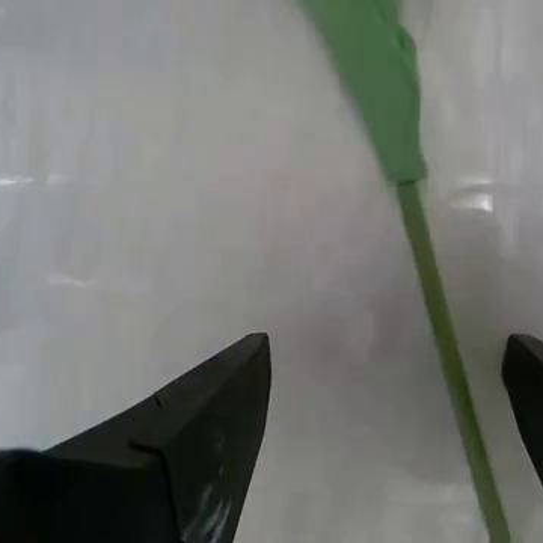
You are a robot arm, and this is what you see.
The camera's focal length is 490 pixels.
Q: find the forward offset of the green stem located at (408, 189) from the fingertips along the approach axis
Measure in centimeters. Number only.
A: 0.5
